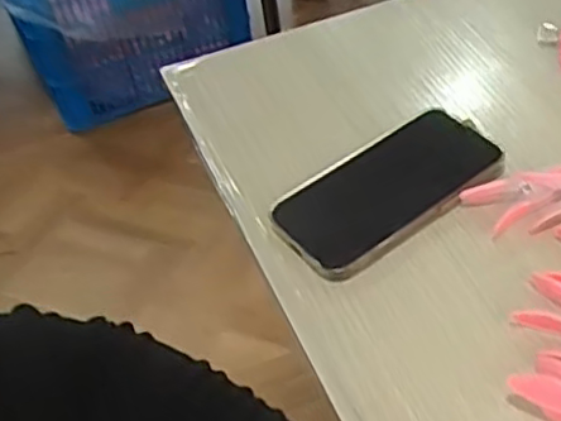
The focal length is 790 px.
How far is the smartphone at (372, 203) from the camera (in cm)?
48.0
